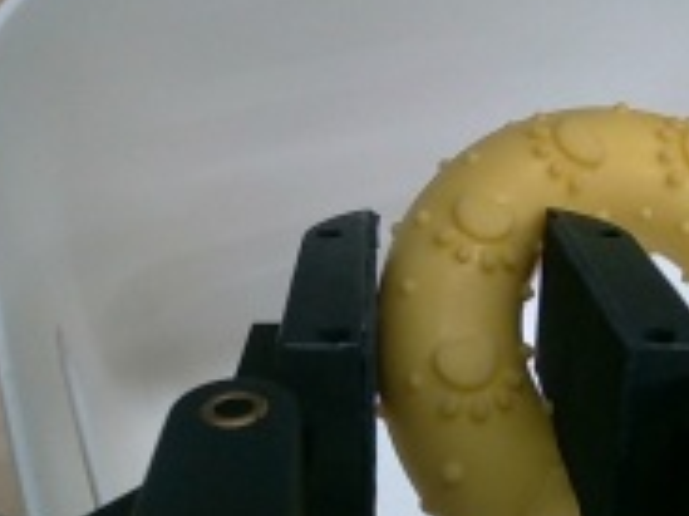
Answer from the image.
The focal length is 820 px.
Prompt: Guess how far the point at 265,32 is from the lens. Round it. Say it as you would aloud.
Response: seven inches

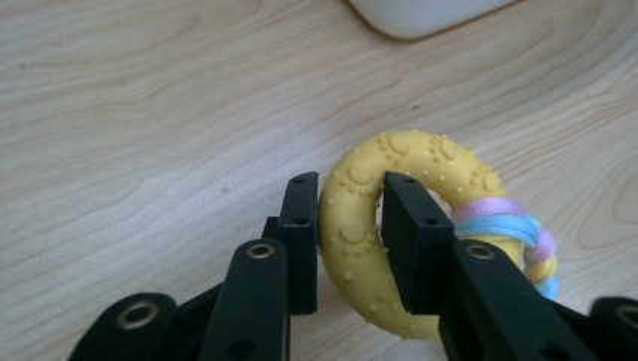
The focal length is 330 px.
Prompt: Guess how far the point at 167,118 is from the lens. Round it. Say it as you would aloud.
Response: seven inches

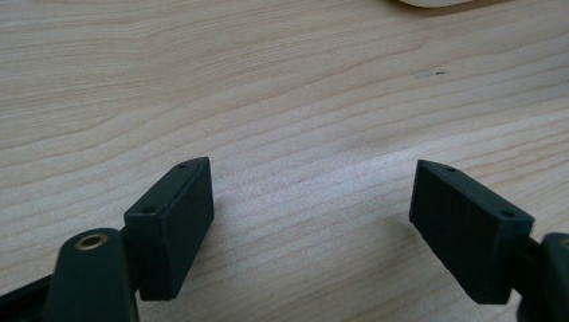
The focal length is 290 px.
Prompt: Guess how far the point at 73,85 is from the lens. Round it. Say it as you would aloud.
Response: five inches

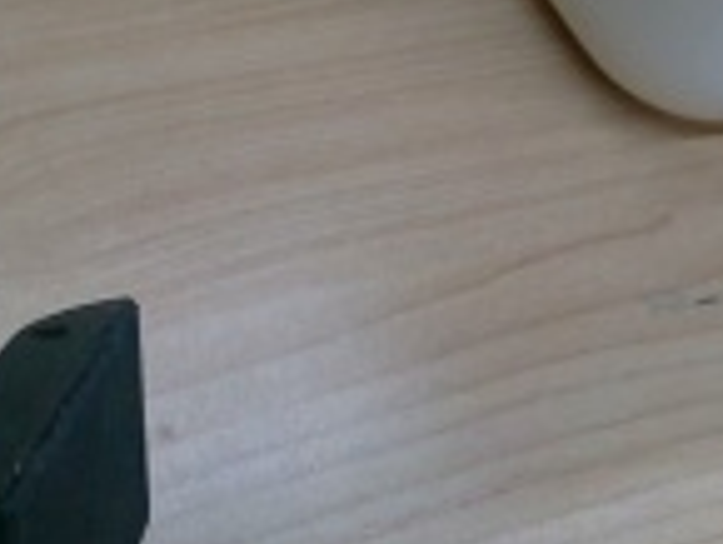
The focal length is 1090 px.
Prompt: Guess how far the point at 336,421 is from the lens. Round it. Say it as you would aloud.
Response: eight inches

